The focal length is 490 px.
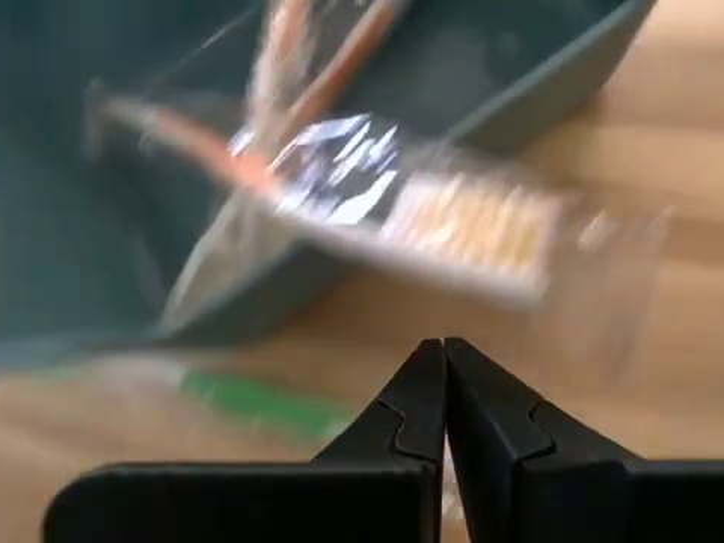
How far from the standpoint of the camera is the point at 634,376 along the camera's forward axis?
12.9 centimetres

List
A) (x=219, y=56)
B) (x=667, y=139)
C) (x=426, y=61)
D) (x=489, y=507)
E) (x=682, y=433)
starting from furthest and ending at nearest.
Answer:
(x=219, y=56), (x=426, y=61), (x=667, y=139), (x=682, y=433), (x=489, y=507)

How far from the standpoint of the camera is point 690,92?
5.85 inches

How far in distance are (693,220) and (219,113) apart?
0.531 feet

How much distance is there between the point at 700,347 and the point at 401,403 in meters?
0.103

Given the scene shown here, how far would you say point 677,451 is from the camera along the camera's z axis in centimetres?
12.1

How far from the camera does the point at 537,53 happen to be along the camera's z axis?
0.529ft

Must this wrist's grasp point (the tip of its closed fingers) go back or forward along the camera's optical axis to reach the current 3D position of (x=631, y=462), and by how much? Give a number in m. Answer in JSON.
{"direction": "back", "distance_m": 0.073}

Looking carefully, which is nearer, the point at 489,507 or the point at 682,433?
the point at 489,507

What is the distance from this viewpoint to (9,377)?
179 mm

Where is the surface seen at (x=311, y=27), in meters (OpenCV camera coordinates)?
(-0.014, -0.069, 0.139)

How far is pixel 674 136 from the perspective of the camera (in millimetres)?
146

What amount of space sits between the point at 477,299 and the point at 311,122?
0.071 metres

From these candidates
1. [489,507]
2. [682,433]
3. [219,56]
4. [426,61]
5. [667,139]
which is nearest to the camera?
[489,507]

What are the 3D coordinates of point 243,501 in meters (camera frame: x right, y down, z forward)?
(-0.008, 0.016, 0.036)

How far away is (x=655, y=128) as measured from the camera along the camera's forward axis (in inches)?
5.83

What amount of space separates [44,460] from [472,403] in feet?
0.510

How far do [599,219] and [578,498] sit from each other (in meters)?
0.121

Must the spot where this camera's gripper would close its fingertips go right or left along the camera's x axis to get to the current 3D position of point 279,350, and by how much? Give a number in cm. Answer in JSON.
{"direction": "left", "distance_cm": 4.5}

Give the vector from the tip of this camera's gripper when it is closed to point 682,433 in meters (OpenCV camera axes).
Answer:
(0.065, 0.025, 0.014)

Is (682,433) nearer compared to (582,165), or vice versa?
(682,433)

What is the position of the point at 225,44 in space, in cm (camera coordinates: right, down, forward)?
(-5.2, -8.8, 19.3)

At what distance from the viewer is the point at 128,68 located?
0.186m

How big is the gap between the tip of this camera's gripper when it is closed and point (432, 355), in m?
0.016

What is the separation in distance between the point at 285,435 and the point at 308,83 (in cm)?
10.2

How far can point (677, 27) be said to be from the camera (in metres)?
0.156

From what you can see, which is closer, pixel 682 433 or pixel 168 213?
pixel 682 433
